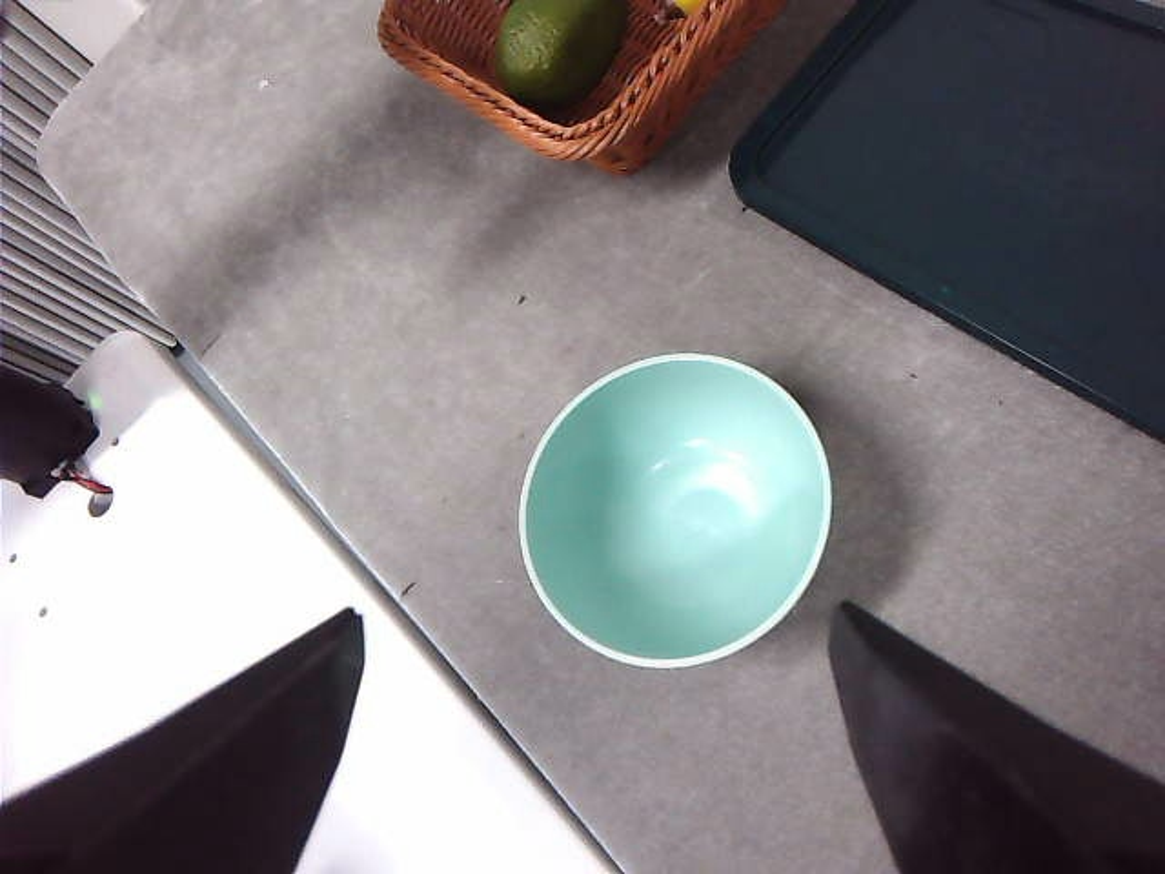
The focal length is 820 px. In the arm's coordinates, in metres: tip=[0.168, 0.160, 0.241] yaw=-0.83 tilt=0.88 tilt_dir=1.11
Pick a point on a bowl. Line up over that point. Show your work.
Bowl: pixel (676, 508)
Going straight down, the gripper lands at: (823, 745)
Gap right in the picture ~ -0.052 m
Gap up in the picture ~ 0.096 m
Picture right, in the arm's axes = (cos(yaw), sin(yaw)) = (cos(-0.83), sin(-0.83)) = (0.675, -0.738)
Picture up, in the arm's axes = (-sin(yaw), cos(yaw)) = (0.738, 0.675)
Move = gap right * picture right + gap up * picture up = -0.052 * (0.675, -0.738) + 0.096 * (0.738, 0.675) = (0.036, 0.103) m
Goal = tip + move = (0.168, 0.160) + (0.036, 0.103) = (0.204, 0.263) m
Distance to move = sqrt(0.036**2 + 0.103**2) = 0.109 m
Lined up already (within 0.02 m)? 0.109 >= 0.02, so no
